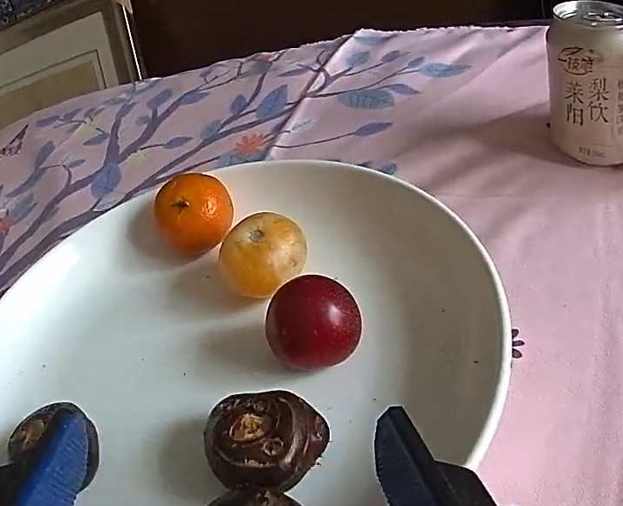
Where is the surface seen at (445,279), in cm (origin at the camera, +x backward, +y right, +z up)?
(-22.8, 5.8, -1.1)

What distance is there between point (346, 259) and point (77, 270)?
0.155m

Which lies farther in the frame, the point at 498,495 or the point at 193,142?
the point at 193,142

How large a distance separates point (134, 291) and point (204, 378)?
84mm

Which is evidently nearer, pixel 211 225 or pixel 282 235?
pixel 282 235

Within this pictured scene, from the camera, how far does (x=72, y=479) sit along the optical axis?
10.1 centimetres

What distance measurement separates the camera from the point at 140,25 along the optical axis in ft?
3.642

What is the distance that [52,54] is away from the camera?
3.678ft

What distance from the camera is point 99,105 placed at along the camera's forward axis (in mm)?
554

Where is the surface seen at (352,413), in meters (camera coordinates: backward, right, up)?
(-0.203, 0.017, -0.062)

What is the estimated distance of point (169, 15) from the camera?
1.089m

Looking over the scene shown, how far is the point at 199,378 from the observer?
23.3cm

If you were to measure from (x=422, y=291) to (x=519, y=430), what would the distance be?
7.6 cm

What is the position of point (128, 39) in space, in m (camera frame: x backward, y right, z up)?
(-1.068, -0.387, 0.475)

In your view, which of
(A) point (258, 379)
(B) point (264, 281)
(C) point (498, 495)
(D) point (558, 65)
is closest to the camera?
(C) point (498, 495)

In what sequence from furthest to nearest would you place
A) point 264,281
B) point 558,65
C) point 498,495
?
1. point 558,65
2. point 264,281
3. point 498,495

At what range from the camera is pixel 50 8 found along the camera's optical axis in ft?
3.530

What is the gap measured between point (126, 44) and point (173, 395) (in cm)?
105.3

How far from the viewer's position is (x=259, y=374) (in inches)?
8.98

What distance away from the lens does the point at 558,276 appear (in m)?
0.240

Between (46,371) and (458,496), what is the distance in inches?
9.31

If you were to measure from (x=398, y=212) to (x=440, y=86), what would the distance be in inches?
7.76

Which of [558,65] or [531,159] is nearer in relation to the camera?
[558,65]
